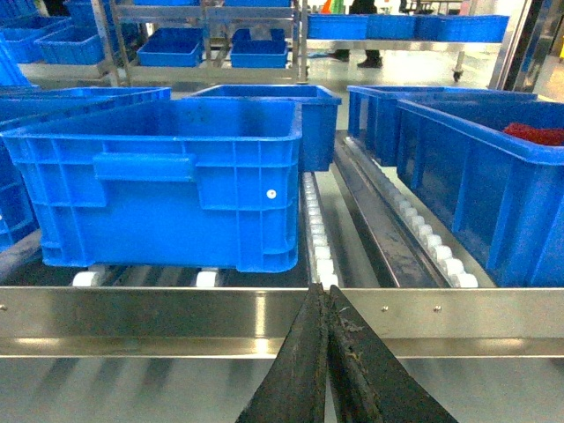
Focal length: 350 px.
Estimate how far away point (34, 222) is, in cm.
49.3
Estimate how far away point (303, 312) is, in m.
0.089
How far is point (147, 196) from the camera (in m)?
0.386
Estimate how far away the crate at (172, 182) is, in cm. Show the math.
True size ≈ 30.2 cm
Edges: (24, 178), (297, 187)
Apparent size = sqrt((297 - 24)^2 + (187 - 178)^2) = 273 px
Depth = focal length * true size / apparent size = 350 * 30.2 / 273 = 38.7 cm
